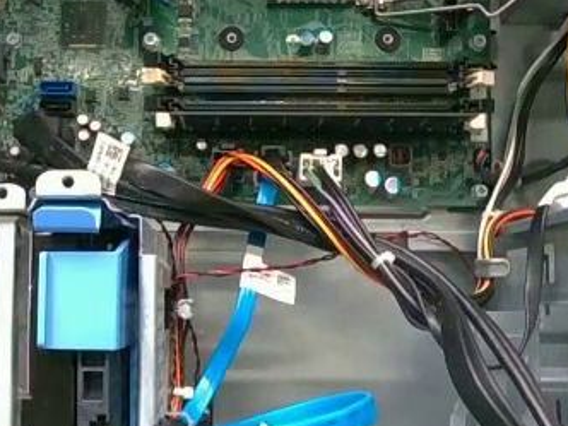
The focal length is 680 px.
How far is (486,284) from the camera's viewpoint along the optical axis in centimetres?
29.9

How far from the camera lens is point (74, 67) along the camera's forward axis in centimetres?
32.4

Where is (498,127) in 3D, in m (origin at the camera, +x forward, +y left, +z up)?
(0.341, -0.103, 0.041)

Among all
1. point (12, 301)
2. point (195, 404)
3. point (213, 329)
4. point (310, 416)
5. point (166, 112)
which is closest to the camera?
point (12, 301)

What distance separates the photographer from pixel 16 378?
176mm

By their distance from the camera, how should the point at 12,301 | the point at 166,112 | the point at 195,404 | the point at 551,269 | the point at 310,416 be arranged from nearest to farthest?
the point at 12,301 → the point at 310,416 → the point at 195,404 → the point at 551,269 → the point at 166,112

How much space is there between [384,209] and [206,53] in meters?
0.113

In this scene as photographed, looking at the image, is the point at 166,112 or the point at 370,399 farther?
the point at 166,112

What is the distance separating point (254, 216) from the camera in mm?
265

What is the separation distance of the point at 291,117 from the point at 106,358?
0.156 meters

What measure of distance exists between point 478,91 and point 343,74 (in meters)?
0.064

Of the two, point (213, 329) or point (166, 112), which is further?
point (213, 329)

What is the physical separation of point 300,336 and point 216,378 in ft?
0.271

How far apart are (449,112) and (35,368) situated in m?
0.226

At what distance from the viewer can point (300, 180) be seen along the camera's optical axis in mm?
296

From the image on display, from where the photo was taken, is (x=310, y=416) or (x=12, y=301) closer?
(x=12, y=301)

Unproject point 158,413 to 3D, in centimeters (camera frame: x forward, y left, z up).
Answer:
(19.5, 3.7, -5.9)

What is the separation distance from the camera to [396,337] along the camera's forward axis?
0.340 meters

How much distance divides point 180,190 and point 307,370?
0.421 feet

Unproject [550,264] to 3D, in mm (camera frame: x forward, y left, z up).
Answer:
(274, -103, -21)

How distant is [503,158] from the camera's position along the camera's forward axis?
13.06 inches

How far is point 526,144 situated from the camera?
0.344 m

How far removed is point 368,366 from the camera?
1.107 ft
